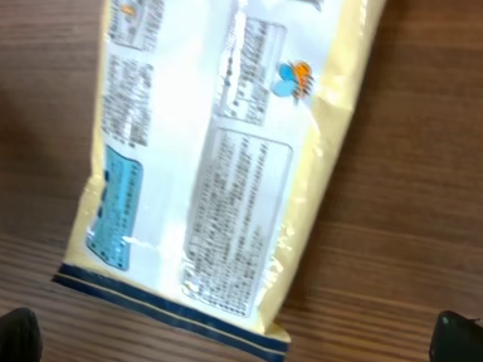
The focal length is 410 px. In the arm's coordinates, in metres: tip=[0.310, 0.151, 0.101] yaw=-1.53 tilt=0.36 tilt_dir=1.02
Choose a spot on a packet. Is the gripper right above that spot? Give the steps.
Packet: at (240, 30)
Where the gripper would land: (296, 218)
Gap right in the picture ≈ -0.026 m
Gap up in the picture ≈ 0.077 m
Picture right, in the arm's axes = (cos(yaw), sin(yaw)) = (cos(-1.53), sin(-1.53)) = (0.041, -0.999)
Picture up, in the arm's axes = (-sin(yaw), cos(yaw)) = (0.999, 0.041)
Move = gap right × picture right + gap up × picture up = -0.026 × (0.041, -0.999) + 0.077 × (0.999, 0.041) = (0.076, 0.029) m
Goal = tip + move = (0.310, 0.151) + (0.076, 0.029) = (0.386, 0.180) m
Distance to move = √(0.076² + 0.029²) = 0.081 m
Lined up (within 0.02 m)? 0.081 ≥ 0.02, so no
